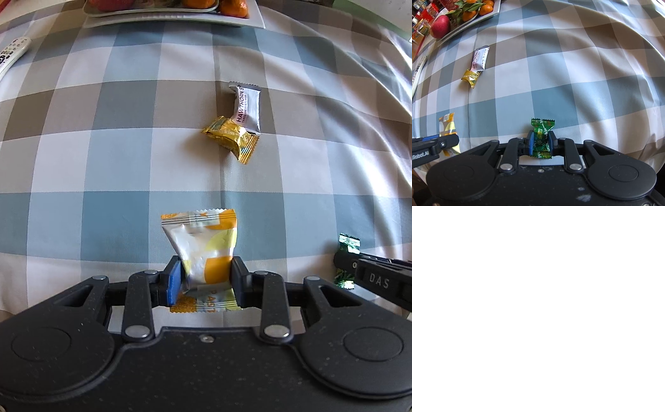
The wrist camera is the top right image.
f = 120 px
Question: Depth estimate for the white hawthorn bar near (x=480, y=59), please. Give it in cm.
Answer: roughly 19.8 cm

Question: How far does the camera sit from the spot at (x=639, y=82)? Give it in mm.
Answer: roughly 154 mm

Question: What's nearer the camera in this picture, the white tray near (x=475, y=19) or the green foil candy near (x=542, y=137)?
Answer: the green foil candy

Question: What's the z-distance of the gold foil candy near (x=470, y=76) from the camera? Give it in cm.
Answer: roughly 18.8 cm

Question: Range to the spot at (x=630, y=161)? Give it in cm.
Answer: roughly 5.0 cm

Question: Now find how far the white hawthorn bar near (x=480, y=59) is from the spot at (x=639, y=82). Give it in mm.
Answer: roughly 302 mm

